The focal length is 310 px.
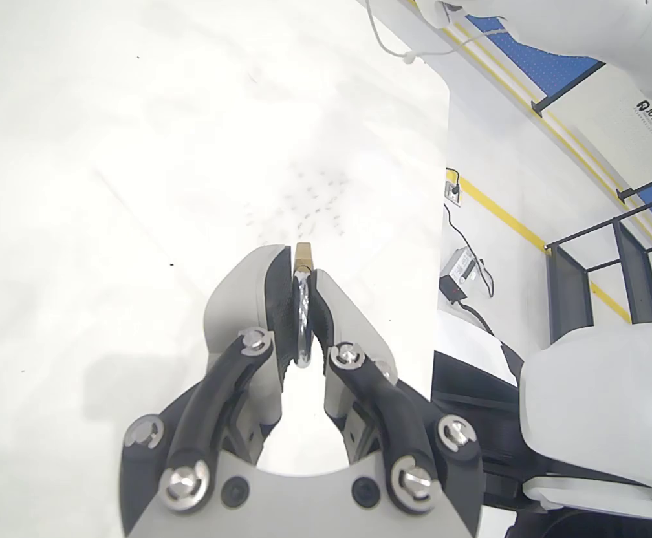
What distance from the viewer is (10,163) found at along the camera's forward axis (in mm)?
187

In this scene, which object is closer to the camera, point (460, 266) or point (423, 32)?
point (460, 266)

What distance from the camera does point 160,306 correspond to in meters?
0.21

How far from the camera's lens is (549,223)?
2.37 metres

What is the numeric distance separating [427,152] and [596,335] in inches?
13.72

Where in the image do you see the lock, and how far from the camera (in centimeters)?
(300, 326), 11.3 centimeters

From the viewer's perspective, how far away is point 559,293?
1907 mm

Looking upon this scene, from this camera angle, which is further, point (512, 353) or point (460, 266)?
point (460, 266)

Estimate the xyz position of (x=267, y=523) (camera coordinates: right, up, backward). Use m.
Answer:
(-0.010, -0.045, -0.052)

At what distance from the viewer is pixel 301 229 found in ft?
0.97

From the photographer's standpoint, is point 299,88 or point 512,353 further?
point 512,353

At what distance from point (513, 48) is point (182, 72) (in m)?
3.47

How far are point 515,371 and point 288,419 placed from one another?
3.086 ft

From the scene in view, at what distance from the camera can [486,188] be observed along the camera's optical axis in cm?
205.5

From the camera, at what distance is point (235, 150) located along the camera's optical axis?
0.948ft

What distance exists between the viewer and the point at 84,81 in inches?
9.21

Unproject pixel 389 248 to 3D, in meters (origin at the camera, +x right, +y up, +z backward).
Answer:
(0.073, 0.023, -0.360)

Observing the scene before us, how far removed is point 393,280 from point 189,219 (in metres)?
0.22
